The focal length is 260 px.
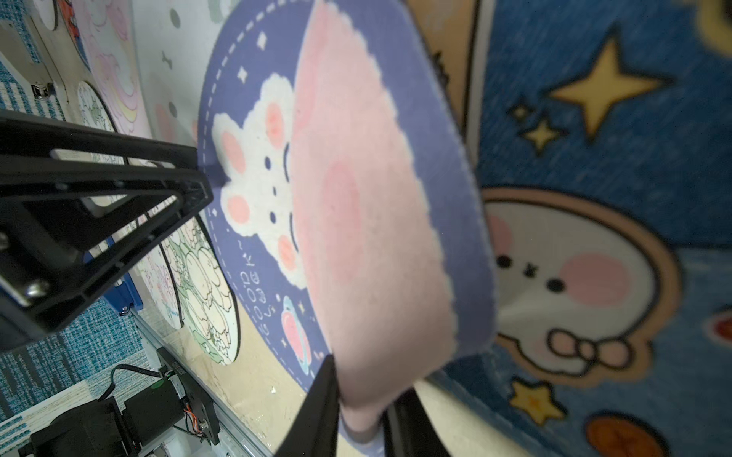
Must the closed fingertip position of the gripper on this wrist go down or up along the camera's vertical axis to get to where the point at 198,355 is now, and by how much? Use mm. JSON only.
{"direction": "down", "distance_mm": 92}

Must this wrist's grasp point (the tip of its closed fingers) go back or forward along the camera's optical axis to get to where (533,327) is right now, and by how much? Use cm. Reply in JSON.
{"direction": "back", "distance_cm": 2.8}

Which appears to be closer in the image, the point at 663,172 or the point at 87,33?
the point at 663,172

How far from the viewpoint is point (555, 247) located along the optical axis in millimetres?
59

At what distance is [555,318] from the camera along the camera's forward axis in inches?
2.48

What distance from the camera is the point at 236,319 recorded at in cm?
19.5

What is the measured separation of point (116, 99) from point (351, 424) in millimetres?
308

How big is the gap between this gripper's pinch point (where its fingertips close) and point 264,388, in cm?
14.6

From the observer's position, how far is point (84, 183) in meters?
0.10

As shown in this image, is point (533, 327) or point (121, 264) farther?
point (121, 264)

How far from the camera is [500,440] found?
0.08 m

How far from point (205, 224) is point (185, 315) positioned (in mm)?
171

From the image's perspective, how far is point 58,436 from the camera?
0.29 meters

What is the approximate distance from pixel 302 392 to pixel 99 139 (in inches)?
6.72

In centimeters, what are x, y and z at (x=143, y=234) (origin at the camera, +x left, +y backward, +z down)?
(10.6, -12.5, 0.3)

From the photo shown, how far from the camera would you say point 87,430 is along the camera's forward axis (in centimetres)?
31.1

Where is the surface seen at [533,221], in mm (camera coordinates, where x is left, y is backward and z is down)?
(-41, -61, -1)

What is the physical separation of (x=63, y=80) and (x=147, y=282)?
297mm

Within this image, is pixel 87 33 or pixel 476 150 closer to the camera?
pixel 476 150

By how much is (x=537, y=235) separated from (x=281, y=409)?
0.673 feet

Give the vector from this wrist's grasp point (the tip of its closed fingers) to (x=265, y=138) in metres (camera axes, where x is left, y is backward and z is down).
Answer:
(0.040, -0.011, -0.085)

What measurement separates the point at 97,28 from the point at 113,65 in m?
0.03

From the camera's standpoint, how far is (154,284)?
33.9 centimetres

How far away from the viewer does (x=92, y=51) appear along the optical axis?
0.23 m

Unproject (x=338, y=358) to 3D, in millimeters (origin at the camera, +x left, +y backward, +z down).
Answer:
(8, -91, 43)

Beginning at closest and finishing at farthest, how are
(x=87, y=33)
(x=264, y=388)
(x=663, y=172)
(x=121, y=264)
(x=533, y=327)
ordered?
(x=663, y=172)
(x=533, y=327)
(x=121, y=264)
(x=264, y=388)
(x=87, y=33)

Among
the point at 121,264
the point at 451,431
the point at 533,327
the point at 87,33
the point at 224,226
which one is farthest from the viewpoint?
the point at 87,33
